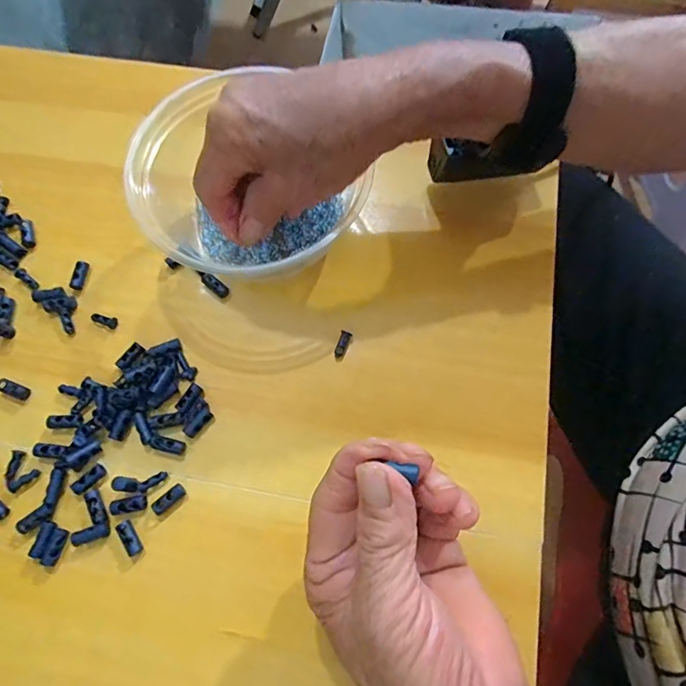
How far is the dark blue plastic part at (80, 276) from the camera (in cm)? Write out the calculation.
Opposite edges: (84, 261), (74, 291)
Actual span ≈ 2.1 cm
Span in pixels = √((84 − 74)² + (291 − 261)²) = 32 px
Focal length ≈ 470 px
Depth = focal length × actual span / span in pixels = 470 × 2.1 / 32 = 30.8 cm
